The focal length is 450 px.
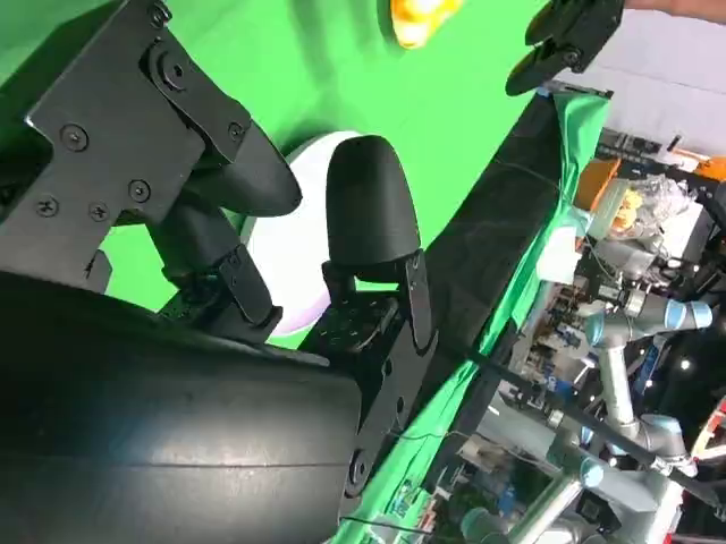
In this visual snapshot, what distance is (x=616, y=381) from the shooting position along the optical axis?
1152 millimetres

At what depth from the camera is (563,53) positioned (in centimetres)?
28.8

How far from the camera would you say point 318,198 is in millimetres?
371

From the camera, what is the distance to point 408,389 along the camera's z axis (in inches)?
4.32

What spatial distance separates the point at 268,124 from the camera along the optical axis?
0.295 metres

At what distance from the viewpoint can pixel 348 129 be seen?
0.368 metres

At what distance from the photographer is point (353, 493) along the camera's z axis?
8.7 centimetres

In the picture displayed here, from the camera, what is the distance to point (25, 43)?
179mm

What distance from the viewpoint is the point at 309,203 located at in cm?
36.3
